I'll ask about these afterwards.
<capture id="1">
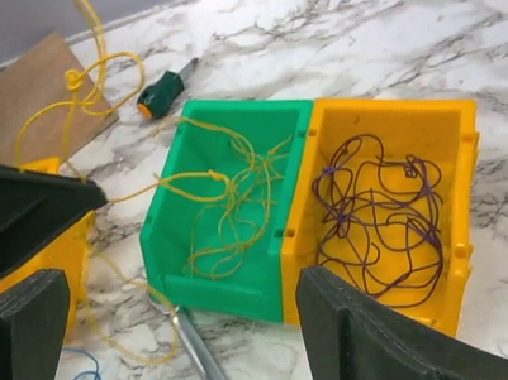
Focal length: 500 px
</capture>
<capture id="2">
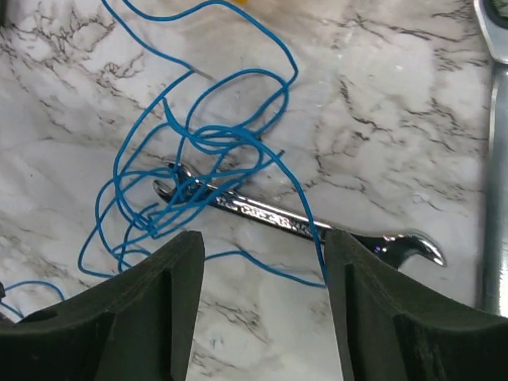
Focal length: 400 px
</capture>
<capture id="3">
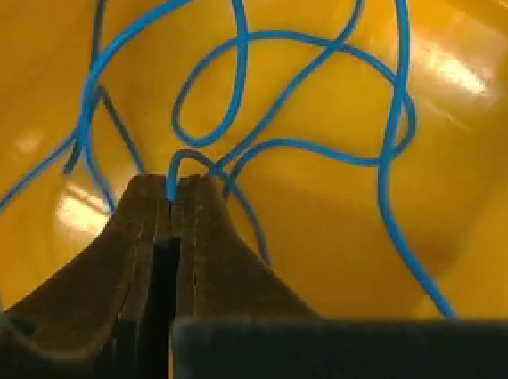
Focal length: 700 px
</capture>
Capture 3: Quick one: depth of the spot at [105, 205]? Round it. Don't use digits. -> Seven inches
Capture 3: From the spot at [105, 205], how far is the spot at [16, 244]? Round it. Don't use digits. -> One inch
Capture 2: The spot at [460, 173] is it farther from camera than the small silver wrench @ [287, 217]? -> No
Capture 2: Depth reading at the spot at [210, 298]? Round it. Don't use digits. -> Nine inches
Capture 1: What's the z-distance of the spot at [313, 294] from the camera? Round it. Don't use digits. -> Five inches
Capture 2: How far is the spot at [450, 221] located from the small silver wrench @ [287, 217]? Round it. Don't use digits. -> Three inches
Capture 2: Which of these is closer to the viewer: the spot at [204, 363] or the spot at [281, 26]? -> The spot at [281, 26]
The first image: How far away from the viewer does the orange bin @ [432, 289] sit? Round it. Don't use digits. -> Fifteen inches
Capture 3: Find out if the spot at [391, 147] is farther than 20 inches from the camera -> No
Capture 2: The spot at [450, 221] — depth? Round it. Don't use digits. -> Seven inches
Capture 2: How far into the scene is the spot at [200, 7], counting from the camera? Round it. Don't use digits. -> Eight inches
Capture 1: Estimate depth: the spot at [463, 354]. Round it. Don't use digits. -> Three inches
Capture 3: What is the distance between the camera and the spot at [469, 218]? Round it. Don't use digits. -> Six inches
